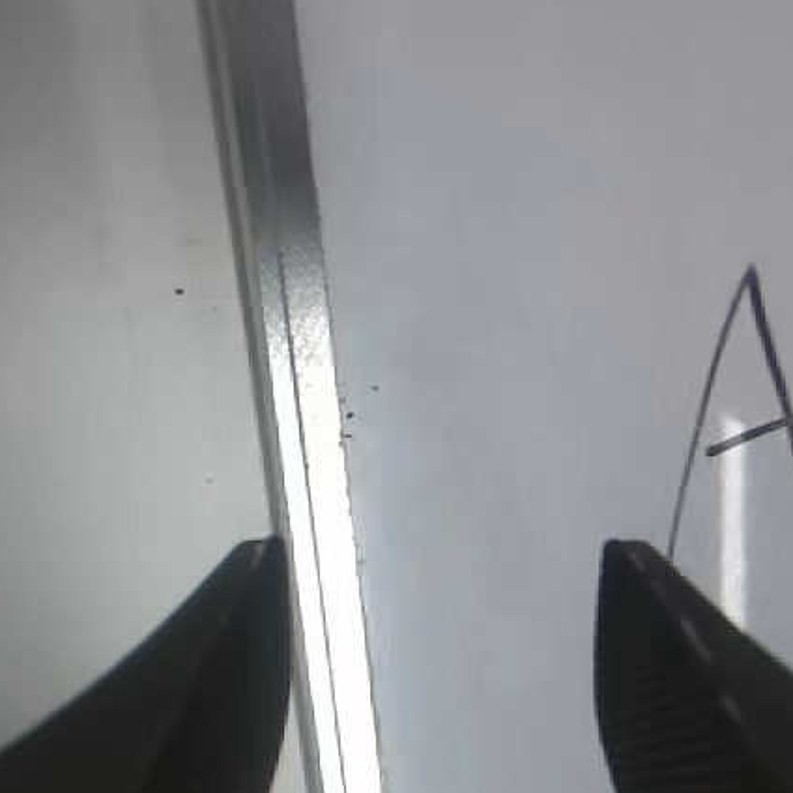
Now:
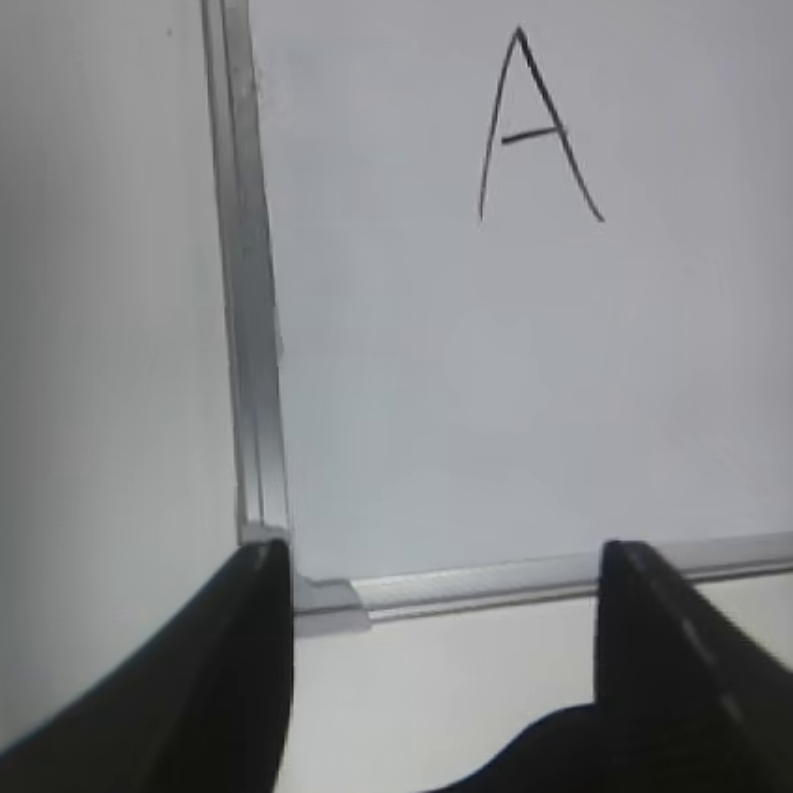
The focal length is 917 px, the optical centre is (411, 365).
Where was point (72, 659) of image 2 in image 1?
out of view
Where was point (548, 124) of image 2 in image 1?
[774, 417]
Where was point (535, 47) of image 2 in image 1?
[769, 297]
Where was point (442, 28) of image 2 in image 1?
[635, 289]
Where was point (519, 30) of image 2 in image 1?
[750, 273]
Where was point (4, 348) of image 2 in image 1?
out of view
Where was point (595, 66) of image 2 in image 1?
out of view
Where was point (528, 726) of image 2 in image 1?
out of view
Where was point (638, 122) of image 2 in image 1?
out of view
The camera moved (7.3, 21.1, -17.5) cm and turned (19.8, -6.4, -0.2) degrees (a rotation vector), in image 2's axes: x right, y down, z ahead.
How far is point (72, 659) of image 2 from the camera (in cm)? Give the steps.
Match in image 1: out of view, so can't triangulate
Depth by eye ≈ 35.2 cm
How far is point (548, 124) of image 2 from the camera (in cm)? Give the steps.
Match in image 1: (774, 417)
Lens distortion: small
Without the rotation = (774, 417) rotated by (-19.8, 6.4, 0.2) degrees = (938, 770)
Disparity in y = 770 - 124 = 646 px
Pixels from centre = 770 - 365 = 405 px
Depth = (focal length × move down - pixels from centre × move ahead) / disparity = (917 × 21.1 - 405 × (-17.5)) / 646 = (19348.7 - (-7087.5)) / 646 = 26436.2 / 646 = 40.9 cm
